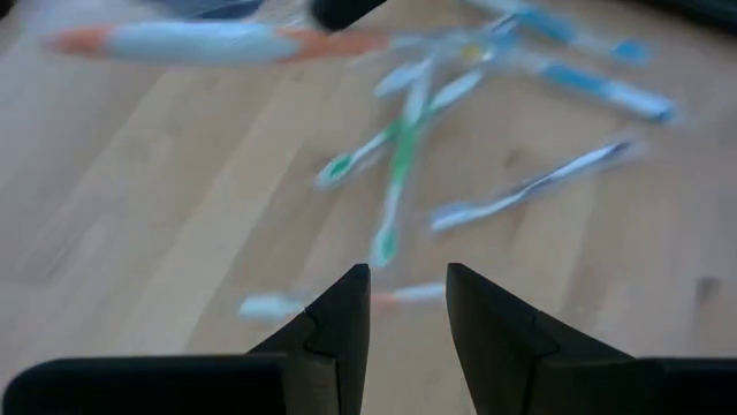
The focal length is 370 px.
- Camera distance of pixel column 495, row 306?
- The depth of pixel column 495, row 306 is 77 millimetres.
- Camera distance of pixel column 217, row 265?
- The depth of pixel column 217, row 265 is 271 millimetres.
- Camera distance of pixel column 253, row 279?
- The depth of pixel column 253, row 279 is 269 millimetres.
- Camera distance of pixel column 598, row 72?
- The depth of pixel column 598, row 72 is 340 millimetres.
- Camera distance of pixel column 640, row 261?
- The depth of pixel column 640, row 261 is 285 millimetres.
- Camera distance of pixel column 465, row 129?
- The depth of pixel column 465, row 129 is 315 millimetres.
